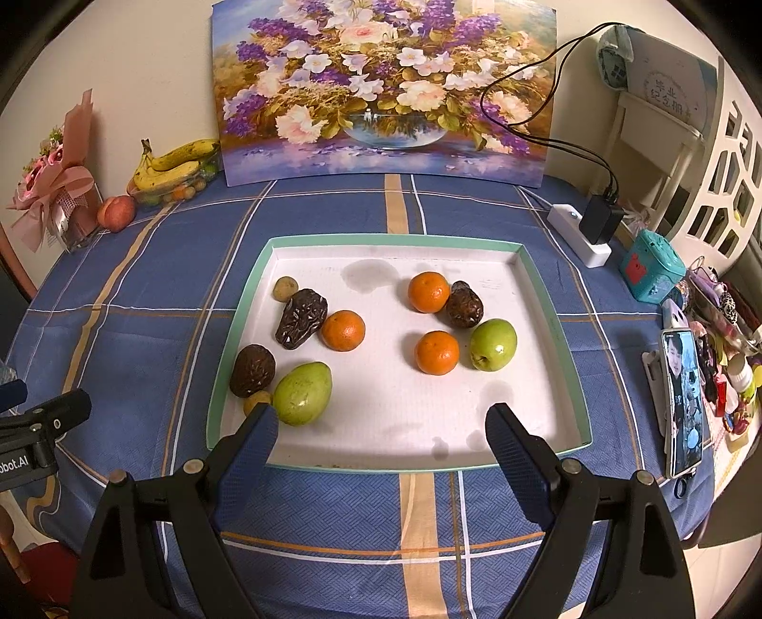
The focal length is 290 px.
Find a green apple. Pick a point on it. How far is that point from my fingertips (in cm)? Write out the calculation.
Where the fingertips would meet: pixel (382, 407), depth: about 12.9 cm
Green apple: pixel (494, 345), depth: about 21.5 cm
Ahead = object depth - fingertip depth = 21.5 - 12.9 = 8.6 cm
Right of the fingertips: about 8.8 cm
Down from the fingertips: about -2.2 cm
Distance = sqrt(ahead^2 + right^2 + down^2) = sqrt(8.6^2 + 8.8^2 + (-2.2)^2) = 12.5 cm
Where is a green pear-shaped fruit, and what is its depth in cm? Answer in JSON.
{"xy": [303, 394], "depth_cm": 19.2}
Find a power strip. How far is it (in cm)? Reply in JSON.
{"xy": [569, 226], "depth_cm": 34.9}
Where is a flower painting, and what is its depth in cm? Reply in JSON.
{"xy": [381, 90], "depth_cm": 34.9}
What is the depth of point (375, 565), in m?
0.15
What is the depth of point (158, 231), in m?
0.37
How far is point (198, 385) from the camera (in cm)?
22.8
